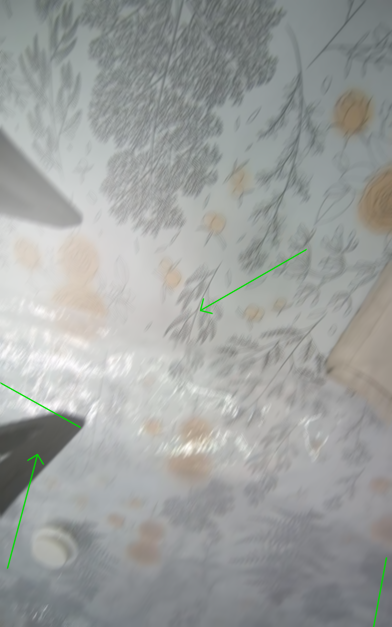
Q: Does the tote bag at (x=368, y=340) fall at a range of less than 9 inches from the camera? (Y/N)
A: Y.
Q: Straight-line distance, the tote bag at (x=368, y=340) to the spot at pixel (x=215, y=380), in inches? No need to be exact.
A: About 4 inches.
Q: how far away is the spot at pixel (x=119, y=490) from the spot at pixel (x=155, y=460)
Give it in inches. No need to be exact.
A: About 2 inches.
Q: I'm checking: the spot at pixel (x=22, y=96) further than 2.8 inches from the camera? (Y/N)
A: Y.
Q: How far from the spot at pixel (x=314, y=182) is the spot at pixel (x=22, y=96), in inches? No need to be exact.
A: About 7 inches.
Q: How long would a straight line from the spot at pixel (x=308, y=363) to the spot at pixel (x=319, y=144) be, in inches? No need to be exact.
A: About 6 inches.
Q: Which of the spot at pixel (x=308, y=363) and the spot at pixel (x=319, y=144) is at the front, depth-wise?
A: The spot at pixel (x=319, y=144).
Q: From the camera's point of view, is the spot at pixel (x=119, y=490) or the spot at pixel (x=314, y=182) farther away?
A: The spot at pixel (x=119, y=490).
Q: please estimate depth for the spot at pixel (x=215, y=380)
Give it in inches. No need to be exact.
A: About 7 inches.
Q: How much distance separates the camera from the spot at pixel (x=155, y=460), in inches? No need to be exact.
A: About 8 inches.
